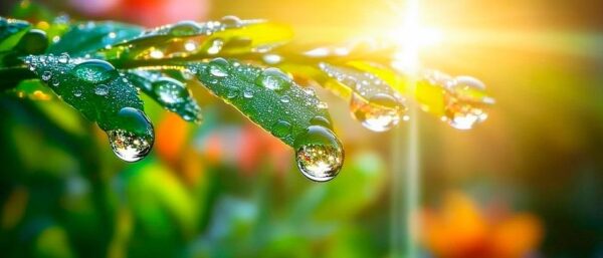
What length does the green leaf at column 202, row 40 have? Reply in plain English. 1.8 cm or so.
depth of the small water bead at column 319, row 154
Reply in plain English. 11.4 cm from the camera.
